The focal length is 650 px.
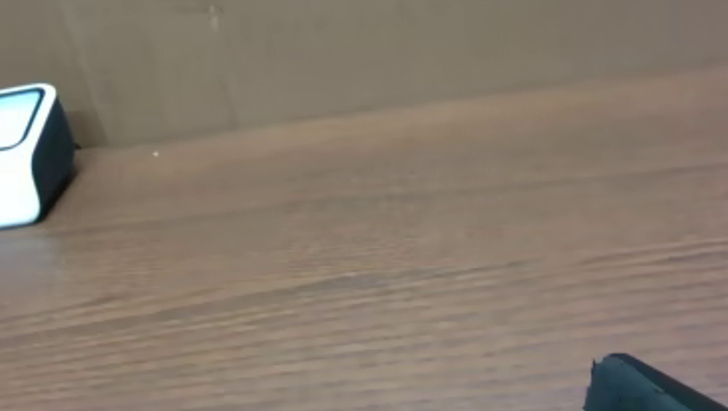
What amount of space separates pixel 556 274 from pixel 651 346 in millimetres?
66

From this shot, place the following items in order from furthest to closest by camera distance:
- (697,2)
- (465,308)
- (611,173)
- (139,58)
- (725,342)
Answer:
1. (139,58)
2. (697,2)
3. (611,173)
4. (465,308)
5. (725,342)

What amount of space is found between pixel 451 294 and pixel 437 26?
11.55 inches

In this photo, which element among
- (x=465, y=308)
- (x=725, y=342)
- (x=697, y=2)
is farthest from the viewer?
(x=697, y=2)

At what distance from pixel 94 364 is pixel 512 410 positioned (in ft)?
0.77

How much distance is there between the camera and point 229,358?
0.37m

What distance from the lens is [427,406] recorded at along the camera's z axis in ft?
1.06

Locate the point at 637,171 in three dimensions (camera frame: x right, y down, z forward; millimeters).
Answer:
(187, -25, 471)

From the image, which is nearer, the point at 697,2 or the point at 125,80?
the point at 697,2

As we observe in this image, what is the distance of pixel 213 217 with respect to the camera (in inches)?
19.77

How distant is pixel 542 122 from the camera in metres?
0.56

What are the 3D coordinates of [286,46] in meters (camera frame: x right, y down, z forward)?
(-0.074, -0.151, 0.600)

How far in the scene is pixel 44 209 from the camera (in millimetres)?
538

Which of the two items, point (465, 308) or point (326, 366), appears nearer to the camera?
point (326, 366)

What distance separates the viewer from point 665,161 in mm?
478

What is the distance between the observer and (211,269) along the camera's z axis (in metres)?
0.44

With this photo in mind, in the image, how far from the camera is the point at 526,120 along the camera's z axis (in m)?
0.56

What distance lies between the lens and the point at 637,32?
58.7cm

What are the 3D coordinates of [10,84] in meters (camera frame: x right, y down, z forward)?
(-0.372, -0.126, 0.630)

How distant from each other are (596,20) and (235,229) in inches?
14.37

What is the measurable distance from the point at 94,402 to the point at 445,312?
20.2 cm

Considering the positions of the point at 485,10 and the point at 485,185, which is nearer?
the point at 485,185

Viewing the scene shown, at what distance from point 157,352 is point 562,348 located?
224 mm
